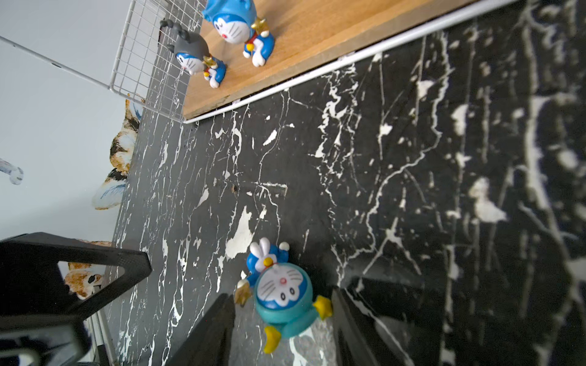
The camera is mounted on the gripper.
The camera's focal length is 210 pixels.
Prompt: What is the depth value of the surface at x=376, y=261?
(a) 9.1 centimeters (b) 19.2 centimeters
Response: a

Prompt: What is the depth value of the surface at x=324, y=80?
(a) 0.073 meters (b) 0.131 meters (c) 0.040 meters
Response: b

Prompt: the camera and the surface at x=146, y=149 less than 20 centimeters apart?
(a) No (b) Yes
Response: a

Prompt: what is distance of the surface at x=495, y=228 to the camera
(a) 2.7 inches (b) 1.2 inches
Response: a

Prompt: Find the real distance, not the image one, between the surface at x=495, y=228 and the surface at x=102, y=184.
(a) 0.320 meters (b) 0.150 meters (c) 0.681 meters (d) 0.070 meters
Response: c

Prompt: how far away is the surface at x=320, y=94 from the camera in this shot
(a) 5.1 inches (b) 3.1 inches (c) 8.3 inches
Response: a

